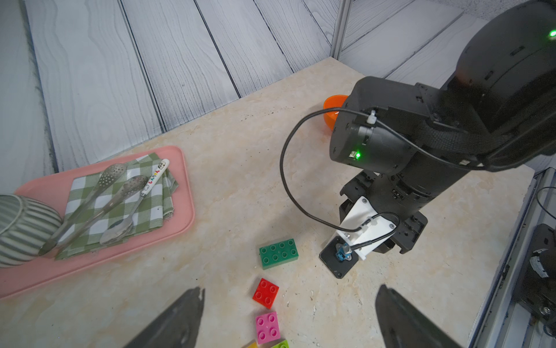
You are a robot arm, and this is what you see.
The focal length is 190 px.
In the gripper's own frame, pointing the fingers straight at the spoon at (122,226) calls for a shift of 28 cm left and 12 cm down.
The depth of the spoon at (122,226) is 33 cm.
